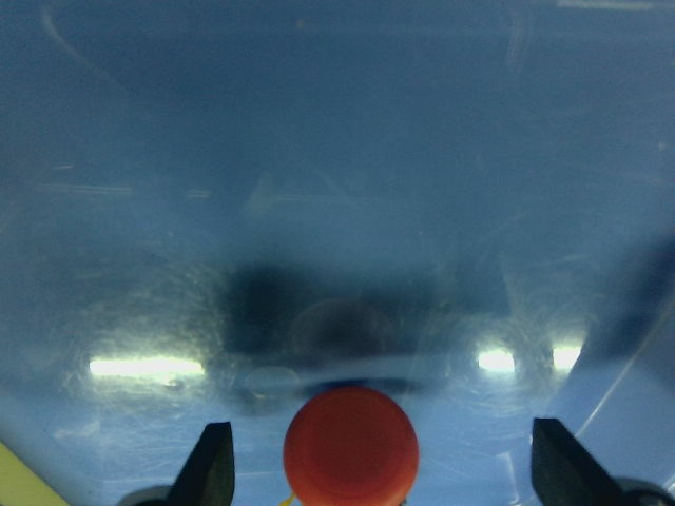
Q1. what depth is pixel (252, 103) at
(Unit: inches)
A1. 3.6 inches

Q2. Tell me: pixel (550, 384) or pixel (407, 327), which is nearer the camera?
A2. pixel (407, 327)

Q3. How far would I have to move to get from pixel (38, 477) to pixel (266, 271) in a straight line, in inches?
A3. 5.0 inches

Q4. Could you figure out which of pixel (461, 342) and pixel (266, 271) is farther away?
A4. pixel (461, 342)

